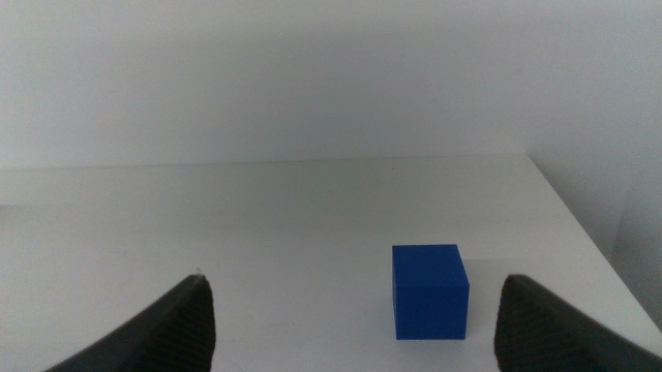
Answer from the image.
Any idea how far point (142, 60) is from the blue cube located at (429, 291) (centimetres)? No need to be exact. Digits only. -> 49
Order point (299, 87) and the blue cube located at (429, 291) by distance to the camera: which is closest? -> blue cube located at (429, 291)
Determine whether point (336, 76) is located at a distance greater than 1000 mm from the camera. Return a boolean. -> false
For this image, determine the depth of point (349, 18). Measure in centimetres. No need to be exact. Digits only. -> 58
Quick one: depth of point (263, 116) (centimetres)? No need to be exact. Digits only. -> 64
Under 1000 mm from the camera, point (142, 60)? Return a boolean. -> true
